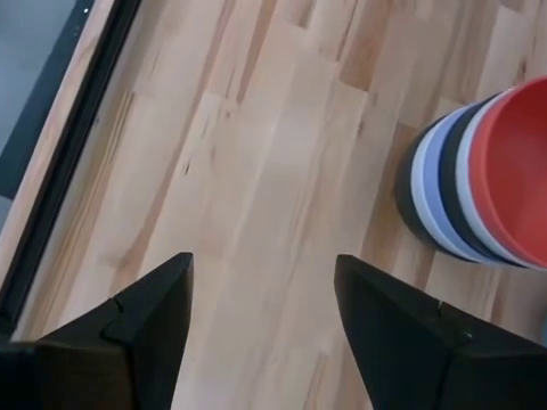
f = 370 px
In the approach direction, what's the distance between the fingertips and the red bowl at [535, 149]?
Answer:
24.0 cm along the approach axis.
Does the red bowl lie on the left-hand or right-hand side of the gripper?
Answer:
right
